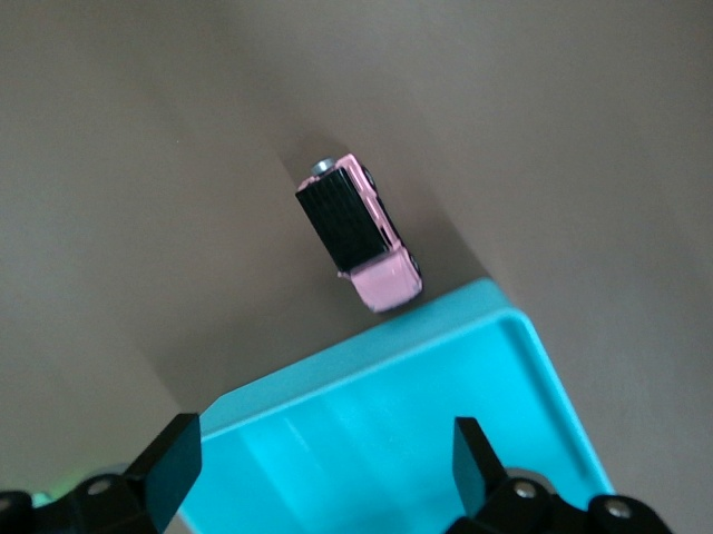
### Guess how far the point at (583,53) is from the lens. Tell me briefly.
Roughly 30.5 cm from the viewpoint.

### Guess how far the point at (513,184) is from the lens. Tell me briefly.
Roughly 33.6 cm from the viewpoint.

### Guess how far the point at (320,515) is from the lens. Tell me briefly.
Roughly 45.1 cm from the viewpoint.

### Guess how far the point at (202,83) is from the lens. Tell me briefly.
Roughly 34.7 cm from the viewpoint.

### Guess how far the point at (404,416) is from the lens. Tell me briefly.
Roughly 40.3 cm from the viewpoint.

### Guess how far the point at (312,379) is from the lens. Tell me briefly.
Roughly 31.7 cm from the viewpoint.

